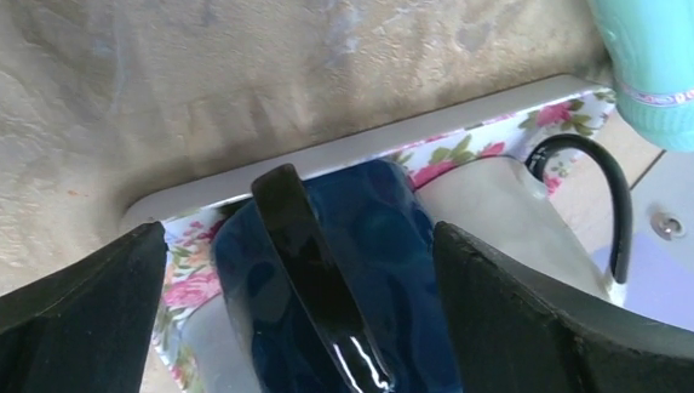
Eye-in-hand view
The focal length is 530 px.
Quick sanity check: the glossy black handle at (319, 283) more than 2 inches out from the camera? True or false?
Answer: True
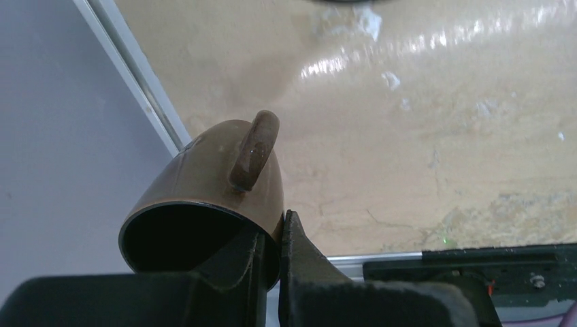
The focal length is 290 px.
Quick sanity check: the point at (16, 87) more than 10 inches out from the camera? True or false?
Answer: False
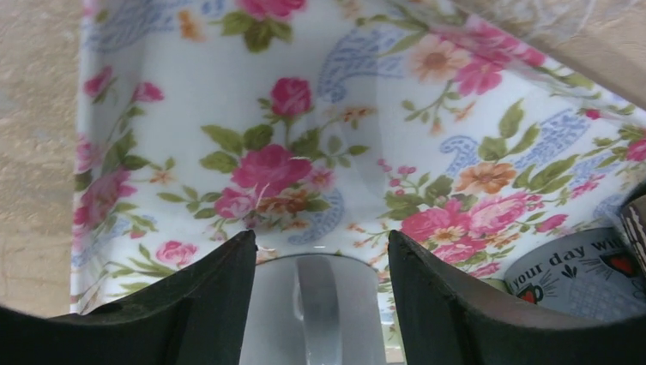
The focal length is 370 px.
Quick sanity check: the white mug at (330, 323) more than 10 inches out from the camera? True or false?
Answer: False
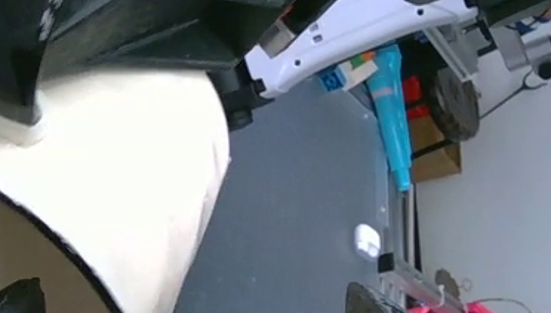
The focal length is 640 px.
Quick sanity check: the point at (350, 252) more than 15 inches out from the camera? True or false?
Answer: True
